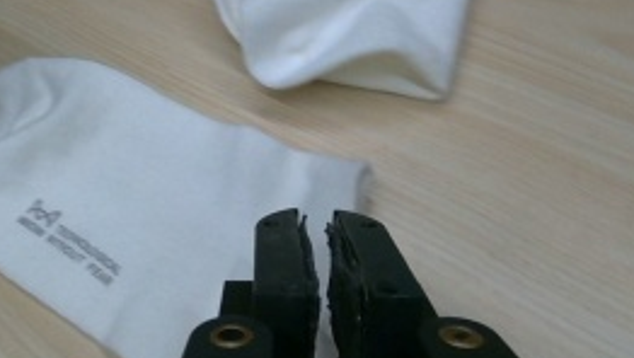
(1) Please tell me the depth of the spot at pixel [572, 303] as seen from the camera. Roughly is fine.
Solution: About 142 mm from the camera.
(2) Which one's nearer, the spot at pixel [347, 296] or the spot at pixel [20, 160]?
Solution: The spot at pixel [347, 296] is nearer the lens.
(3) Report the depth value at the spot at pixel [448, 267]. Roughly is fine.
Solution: Depth: 150 mm.
